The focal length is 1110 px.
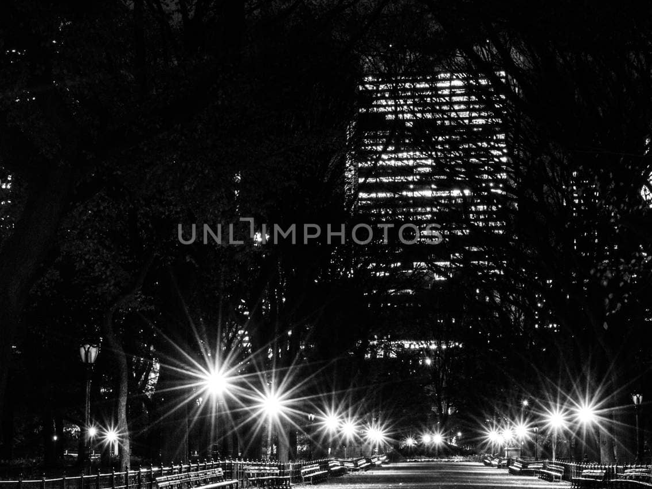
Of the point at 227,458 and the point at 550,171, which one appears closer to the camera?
the point at 550,171

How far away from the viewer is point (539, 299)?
48.3m

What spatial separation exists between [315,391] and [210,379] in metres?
26.5

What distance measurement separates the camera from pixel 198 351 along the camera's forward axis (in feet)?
124

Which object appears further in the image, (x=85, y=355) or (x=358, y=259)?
(x=358, y=259)

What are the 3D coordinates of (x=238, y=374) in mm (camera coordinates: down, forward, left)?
(6052, 51766, 4072)

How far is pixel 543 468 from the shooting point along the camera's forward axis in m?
64.2

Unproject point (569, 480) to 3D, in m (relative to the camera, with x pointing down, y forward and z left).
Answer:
(11.59, 54.69, -11.92)

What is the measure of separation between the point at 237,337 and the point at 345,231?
647 cm

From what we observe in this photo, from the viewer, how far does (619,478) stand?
132 feet

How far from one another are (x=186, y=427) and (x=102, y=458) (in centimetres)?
3329

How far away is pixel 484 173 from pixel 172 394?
41.4 feet

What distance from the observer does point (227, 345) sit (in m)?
43.8

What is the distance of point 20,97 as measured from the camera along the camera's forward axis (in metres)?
20.0

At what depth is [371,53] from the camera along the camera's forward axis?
27.3 meters

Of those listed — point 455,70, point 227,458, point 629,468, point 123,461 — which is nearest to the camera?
point 455,70

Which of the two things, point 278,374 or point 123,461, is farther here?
point 278,374

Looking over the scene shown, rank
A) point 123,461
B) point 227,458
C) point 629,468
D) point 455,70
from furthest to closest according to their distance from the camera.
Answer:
point 227,458, point 629,468, point 123,461, point 455,70

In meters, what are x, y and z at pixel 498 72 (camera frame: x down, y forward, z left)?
(-4.07, 26.26, -4.07)

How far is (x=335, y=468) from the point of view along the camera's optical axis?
66244 millimetres

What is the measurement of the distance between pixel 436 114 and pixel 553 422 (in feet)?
153

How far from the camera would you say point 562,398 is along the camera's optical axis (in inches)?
2447

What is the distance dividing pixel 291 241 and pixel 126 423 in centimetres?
1126
